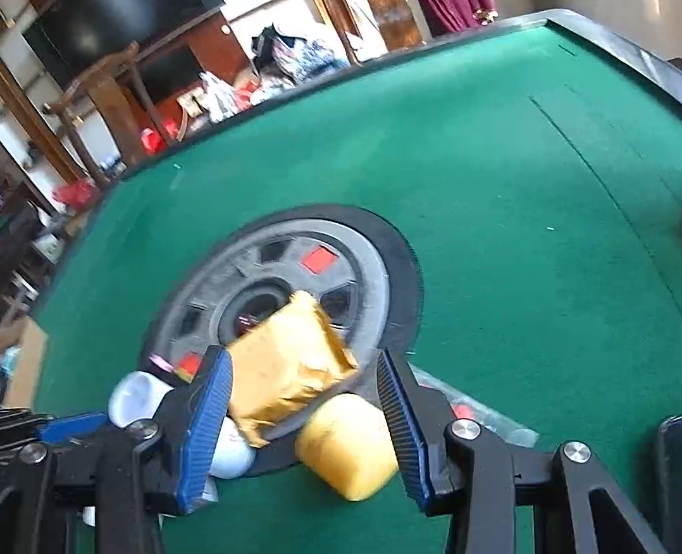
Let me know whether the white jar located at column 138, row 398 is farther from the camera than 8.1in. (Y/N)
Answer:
N
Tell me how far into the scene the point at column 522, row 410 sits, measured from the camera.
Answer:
6.5in
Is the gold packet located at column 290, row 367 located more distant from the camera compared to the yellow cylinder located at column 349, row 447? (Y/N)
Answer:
Y
